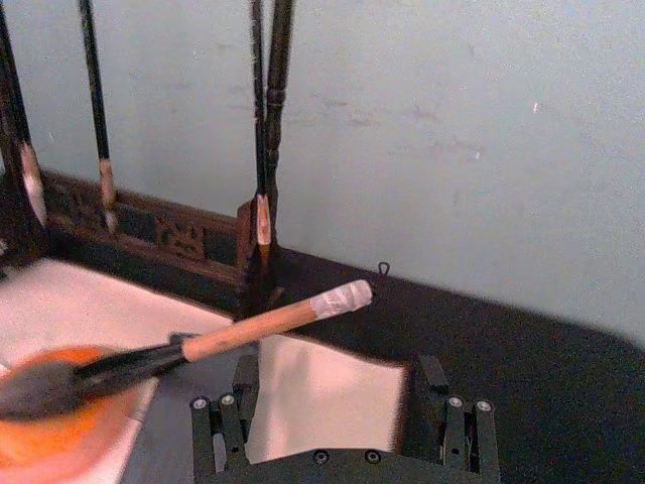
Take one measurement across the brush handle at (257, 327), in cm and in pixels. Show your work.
Real span ≈ 11.5 cm
Endpoints: (184, 352), (370, 290)
Span in pixels = √((370 - 184)² + (352 - 290)²) = 196 px
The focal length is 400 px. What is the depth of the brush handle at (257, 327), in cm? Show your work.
Distance = focal length × real span / span in pixels = 400 × 11.5 / 196 = 23.5 cm
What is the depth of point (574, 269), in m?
0.41
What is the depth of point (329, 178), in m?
0.45
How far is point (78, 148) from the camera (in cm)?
54.5
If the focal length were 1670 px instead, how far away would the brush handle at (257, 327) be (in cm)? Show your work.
Distance = focal length × real span / span in pixels = 1670 × 11.5 / 196 = 98.0 cm
